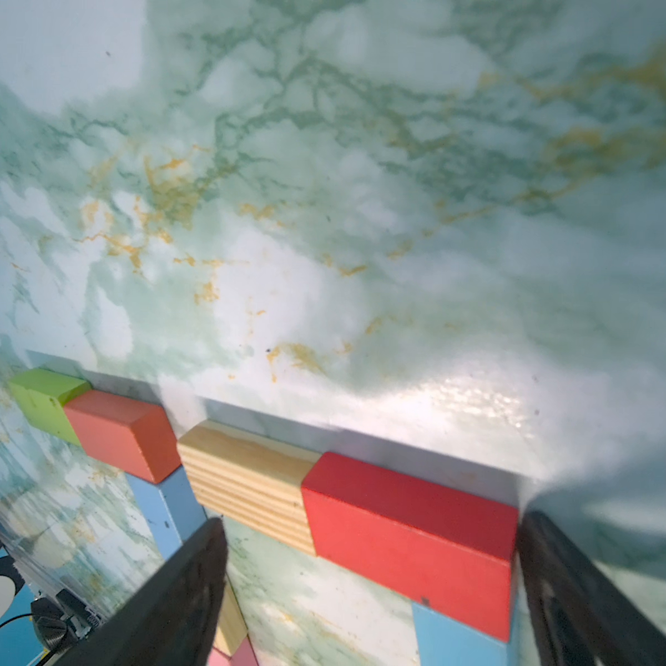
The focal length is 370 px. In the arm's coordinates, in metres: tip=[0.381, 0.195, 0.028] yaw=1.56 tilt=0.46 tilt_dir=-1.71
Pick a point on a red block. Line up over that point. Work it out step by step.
Red block: at (405, 535)
Spot straight below the gripper: (376, 521)
Offset right in the image ≈ 0.008 m
Offset up in the image ≈ -0.001 m
Image right, in the arm's axes = (cos(yaw), sin(yaw)) = (cos(1.56), sin(1.56)) = (0.011, 1.000)
Image up, in the arm's axes = (-sin(yaw), cos(yaw)) = (-1.000, 0.011)
Move = offset right × image right + offset up × image up = 0.008 × (0.011, 1.000) + (-0.001) × (-1.000, 0.011) = (0.001, 0.008) m
Target = tip + move = (0.381, 0.195) + (0.001, 0.008) = (0.382, 0.203) m
Length of the move = √(0.001² + 0.008²) = 0.008 m
Already lined up (within 0.02 m)? 0.008 < 0.02, so yes
